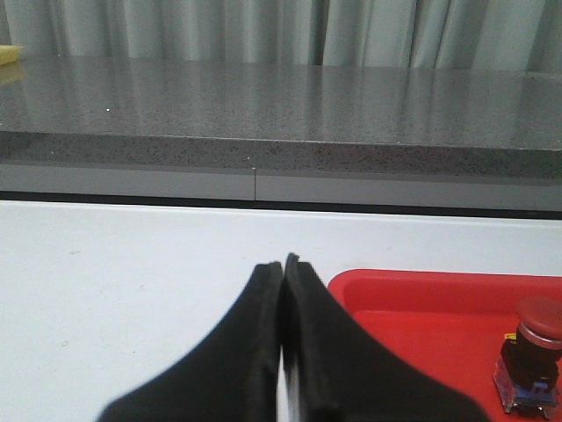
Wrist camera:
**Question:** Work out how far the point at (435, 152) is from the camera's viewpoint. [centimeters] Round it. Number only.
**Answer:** 52

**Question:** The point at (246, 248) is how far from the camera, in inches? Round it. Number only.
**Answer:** 19

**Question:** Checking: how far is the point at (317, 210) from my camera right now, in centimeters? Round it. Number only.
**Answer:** 58

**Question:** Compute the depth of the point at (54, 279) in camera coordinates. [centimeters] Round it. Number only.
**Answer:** 42

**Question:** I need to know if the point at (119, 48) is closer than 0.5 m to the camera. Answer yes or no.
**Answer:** No

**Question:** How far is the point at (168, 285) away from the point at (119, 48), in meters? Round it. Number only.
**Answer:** 0.92

